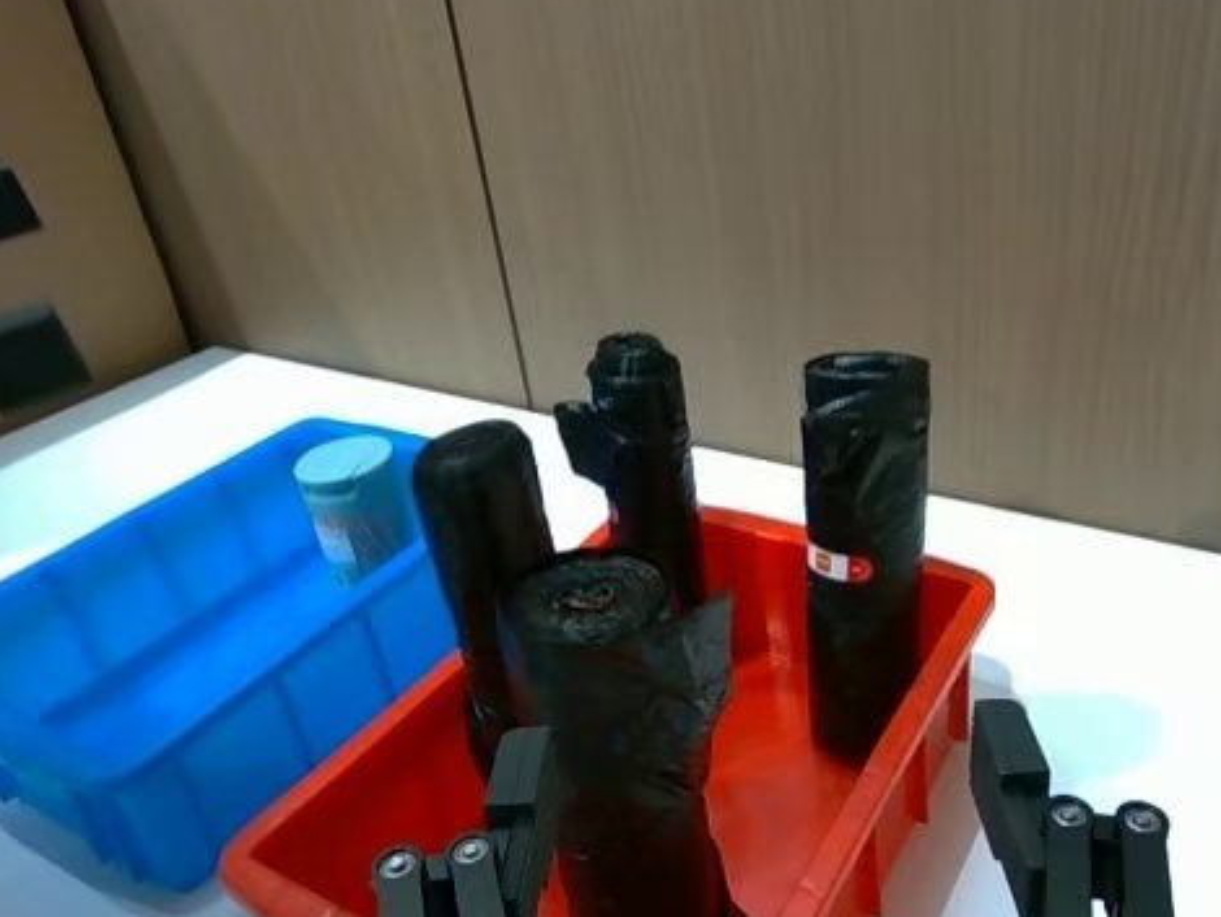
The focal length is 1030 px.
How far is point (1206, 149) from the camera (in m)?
0.445
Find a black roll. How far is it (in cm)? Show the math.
Location: (868, 398)
Edges: (811, 557), (920, 557)
Apparent span = 920 − 811 = 109 px
Physical span ≈ 4.1 cm
Distance = focal length × physical span ÷ apparent span = 1030 × 4.1 ÷ 109 = 38.7 cm
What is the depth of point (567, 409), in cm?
41.5
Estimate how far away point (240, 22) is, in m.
0.713
